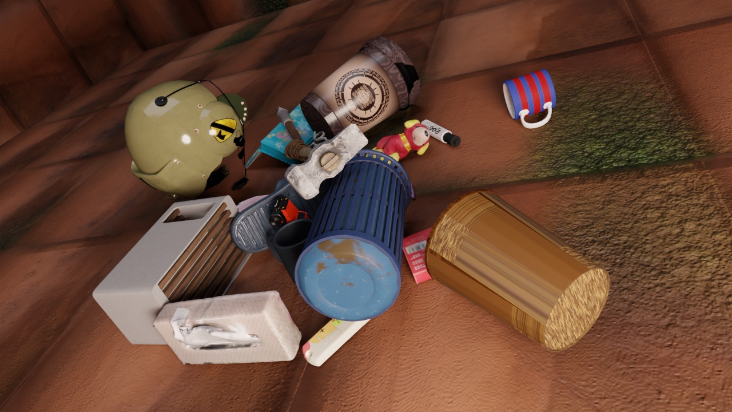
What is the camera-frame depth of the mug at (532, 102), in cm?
97.5
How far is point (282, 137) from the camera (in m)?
1.202
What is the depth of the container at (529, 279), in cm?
59.4
